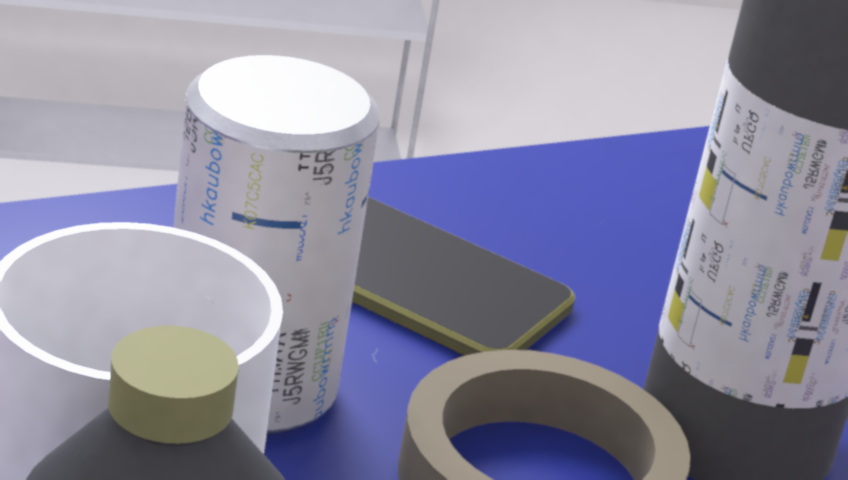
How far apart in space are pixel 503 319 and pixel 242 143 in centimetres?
17.7

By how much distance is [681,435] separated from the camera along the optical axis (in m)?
0.66

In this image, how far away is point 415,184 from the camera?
0.84m

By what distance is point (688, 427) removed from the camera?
67.0 cm

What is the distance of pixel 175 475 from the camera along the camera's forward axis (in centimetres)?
43.1

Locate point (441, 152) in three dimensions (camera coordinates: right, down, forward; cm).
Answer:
(2.5, -12.5, 263.4)

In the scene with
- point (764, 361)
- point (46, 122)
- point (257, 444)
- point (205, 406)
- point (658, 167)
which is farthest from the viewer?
point (46, 122)

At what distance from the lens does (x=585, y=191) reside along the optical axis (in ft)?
2.82

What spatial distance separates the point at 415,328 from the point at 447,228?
0.09 metres

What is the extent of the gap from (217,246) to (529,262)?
268 millimetres

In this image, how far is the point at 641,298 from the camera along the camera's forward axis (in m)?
0.78

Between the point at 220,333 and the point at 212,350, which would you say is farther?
the point at 220,333

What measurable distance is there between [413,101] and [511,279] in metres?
2.01

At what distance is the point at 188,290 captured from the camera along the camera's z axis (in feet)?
1.83

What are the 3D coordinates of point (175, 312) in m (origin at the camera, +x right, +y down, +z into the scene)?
(-0.076, 0.022, 0.564)

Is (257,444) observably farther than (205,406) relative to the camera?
Yes

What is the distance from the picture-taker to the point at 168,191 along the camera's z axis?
0.80m

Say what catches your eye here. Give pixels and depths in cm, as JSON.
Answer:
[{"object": "can", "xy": [285, 203], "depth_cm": 60.6}]
